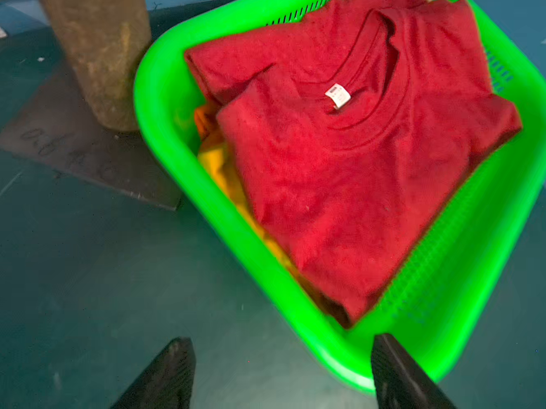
gripper move to the label at (337, 93) (L/R, U/D, F/B) - 5cm to the right, 3cm up, 22cm forward.
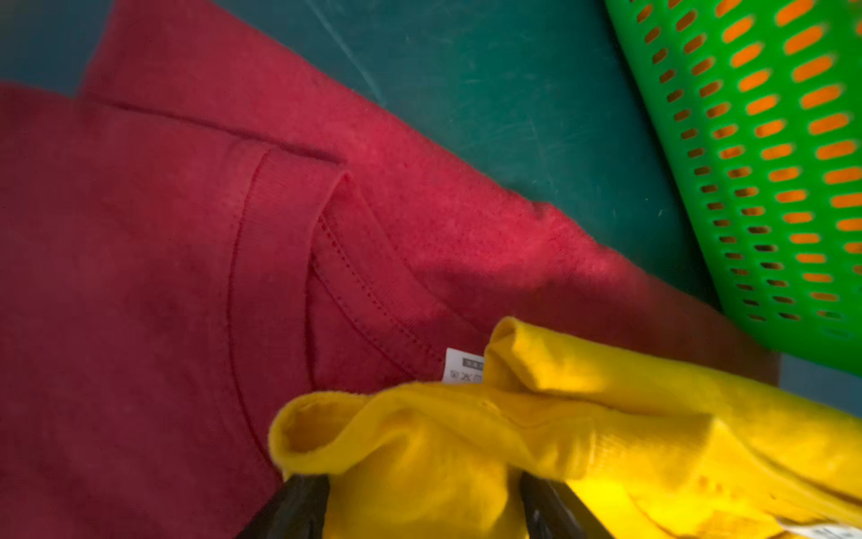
gripper move to the label at (465, 365) (L/R, U/D, F/B) - 1cm to the right, 2cm up, 2cm forward.
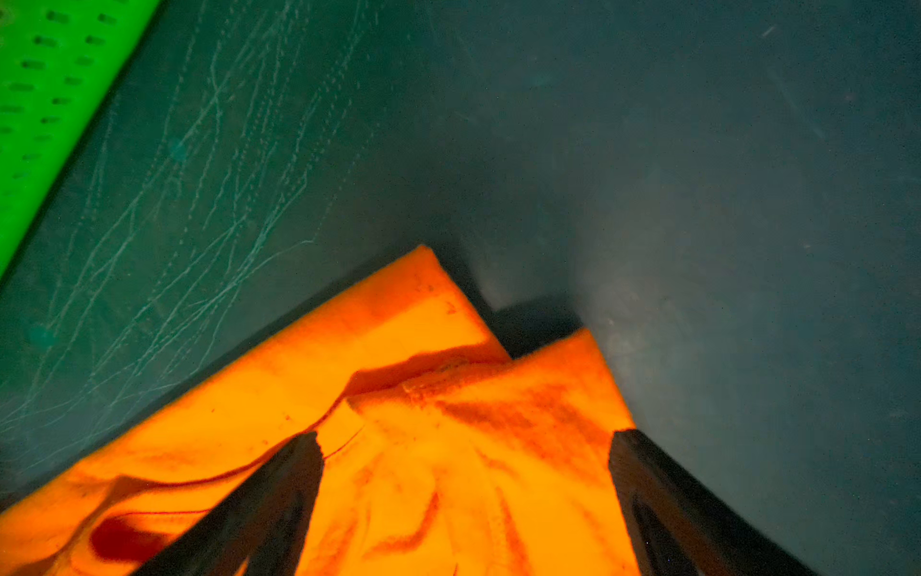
gripper move to the green basket at (81, 30) (L/R, U/D, F/B) - 13cm to the left, 11cm up, 6cm forward.
